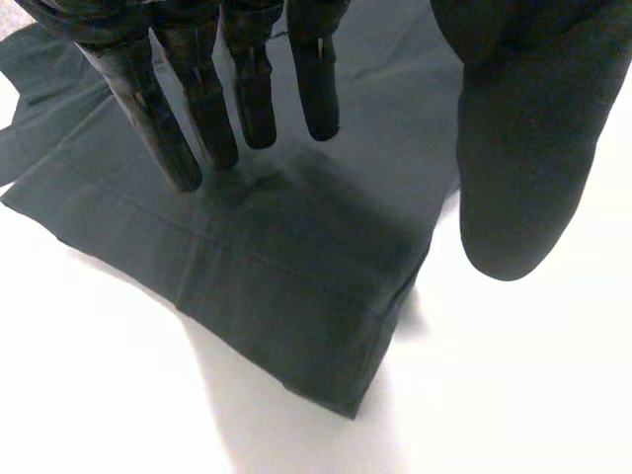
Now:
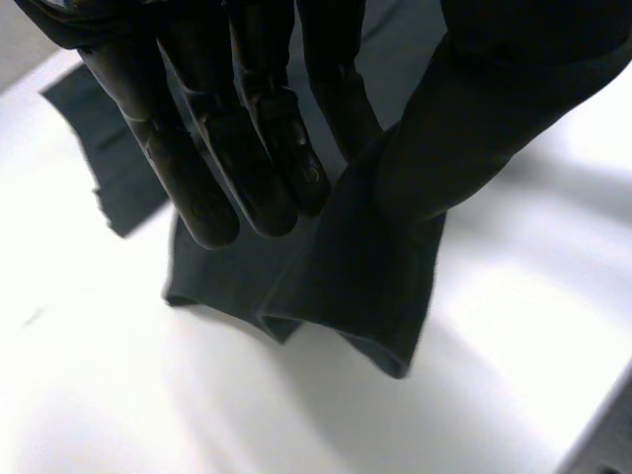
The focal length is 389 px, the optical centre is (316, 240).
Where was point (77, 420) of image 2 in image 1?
out of view
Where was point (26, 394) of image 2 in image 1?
out of view
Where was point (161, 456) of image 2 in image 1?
out of view
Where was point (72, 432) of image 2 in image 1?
out of view
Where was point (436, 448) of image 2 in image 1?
out of view
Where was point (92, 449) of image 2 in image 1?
out of view
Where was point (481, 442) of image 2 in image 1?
out of view
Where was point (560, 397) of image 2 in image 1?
out of view
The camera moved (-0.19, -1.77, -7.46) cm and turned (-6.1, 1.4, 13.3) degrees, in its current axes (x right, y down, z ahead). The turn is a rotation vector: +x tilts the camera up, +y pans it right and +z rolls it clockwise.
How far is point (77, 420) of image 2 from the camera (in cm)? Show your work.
In image 1: out of view, so can't triangulate
Depth by eye ≈ 32.4 cm
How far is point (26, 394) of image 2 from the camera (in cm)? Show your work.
In image 1: out of view, so can't triangulate
Depth by eye ≈ 34.8 cm
